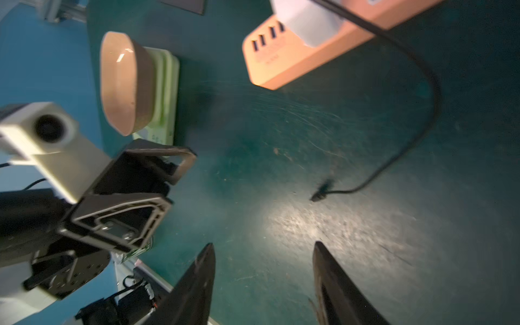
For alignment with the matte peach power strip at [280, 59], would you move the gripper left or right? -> Pretty sure it's right.
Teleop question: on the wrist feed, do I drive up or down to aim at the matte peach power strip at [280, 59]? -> Shift up, then it points at the matte peach power strip at [280, 59].
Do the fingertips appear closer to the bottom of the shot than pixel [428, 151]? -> Yes.
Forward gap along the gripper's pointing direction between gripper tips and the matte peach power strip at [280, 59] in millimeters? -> About 129 millimeters along the axis.
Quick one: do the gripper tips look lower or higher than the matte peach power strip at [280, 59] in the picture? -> The gripper tips are lower in the picture.
